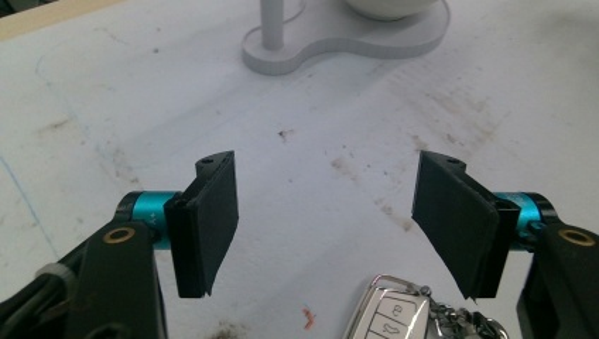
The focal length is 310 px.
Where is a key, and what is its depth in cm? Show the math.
Position in the image: (390, 317)
Edge pixels: (358, 307), (428, 307)
Apparent size = 428 - 358 = 70 px
Physical size: about 4.0 cm
Distance = focal length * physical size / apparent size = 310 * 4.0 / 70 = 17.7 cm
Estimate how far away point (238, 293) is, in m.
0.185
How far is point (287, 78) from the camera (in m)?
0.284
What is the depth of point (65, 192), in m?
0.210
